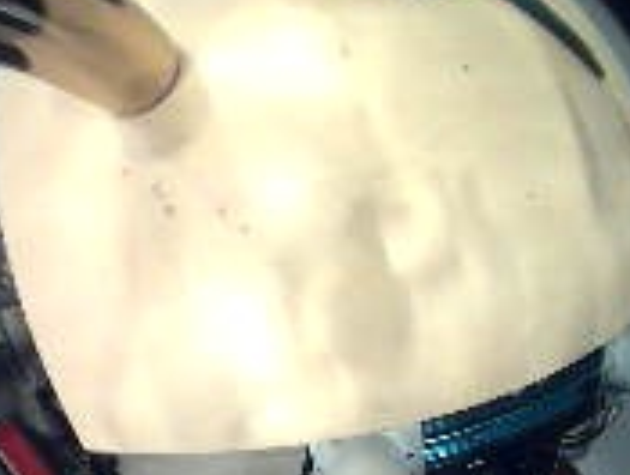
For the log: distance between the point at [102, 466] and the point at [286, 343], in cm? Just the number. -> 172.6
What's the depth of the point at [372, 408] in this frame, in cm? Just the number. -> 23.5
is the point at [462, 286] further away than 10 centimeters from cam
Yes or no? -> yes
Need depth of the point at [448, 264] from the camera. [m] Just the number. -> 0.241
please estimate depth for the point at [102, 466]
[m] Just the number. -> 0.819
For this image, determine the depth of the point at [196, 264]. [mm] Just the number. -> 243
